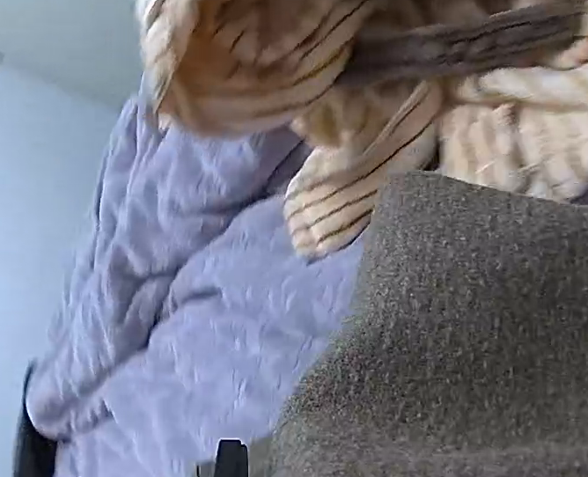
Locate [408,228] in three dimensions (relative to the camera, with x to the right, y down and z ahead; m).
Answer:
(0.026, -0.003, 0.122)

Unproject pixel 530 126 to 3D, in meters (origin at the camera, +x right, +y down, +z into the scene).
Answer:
(0.132, -0.066, 0.281)

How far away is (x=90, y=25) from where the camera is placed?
7.727 feet

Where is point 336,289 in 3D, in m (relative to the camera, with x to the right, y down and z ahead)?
(0.031, 0.036, 0.392)

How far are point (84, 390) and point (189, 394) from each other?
0.308m

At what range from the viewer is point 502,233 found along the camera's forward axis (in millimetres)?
114

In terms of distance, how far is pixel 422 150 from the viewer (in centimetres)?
37.3

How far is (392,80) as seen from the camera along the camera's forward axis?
0.378 meters

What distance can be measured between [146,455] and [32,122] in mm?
2278

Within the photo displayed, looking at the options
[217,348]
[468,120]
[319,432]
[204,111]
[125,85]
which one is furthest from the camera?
[125,85]

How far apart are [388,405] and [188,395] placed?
1.574ft

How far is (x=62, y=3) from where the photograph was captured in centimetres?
223.9

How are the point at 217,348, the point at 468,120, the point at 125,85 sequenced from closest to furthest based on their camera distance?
the point at 468,120
the point at 217,348
the point at 125,85

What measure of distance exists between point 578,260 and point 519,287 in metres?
0.015

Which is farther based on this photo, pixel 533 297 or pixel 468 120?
pixel 468 120

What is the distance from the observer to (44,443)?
858 millimetres

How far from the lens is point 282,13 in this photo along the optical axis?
39.2 cm

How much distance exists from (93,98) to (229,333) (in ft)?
8.374

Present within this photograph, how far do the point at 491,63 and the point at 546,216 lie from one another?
0.235 m

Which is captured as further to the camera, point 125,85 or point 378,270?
point 125,85

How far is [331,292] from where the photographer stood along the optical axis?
39.4cm

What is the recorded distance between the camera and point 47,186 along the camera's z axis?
2.244m

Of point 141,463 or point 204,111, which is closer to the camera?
point 204,111
